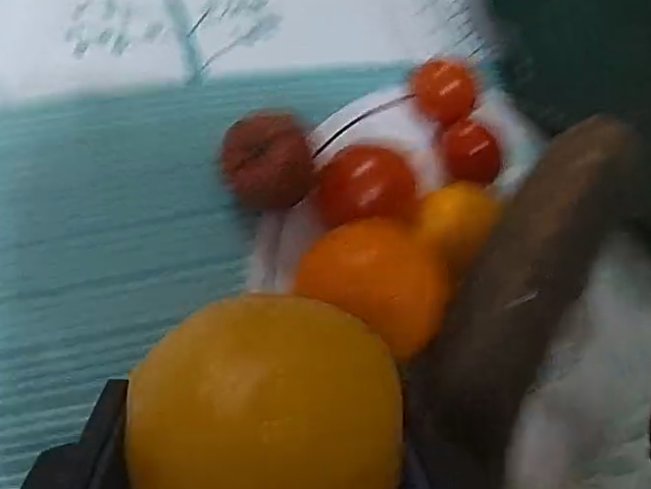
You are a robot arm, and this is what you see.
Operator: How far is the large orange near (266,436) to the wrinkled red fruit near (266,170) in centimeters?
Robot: 10.7
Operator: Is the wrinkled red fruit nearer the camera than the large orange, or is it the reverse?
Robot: large orange
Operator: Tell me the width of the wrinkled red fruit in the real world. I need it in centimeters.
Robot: 2.9
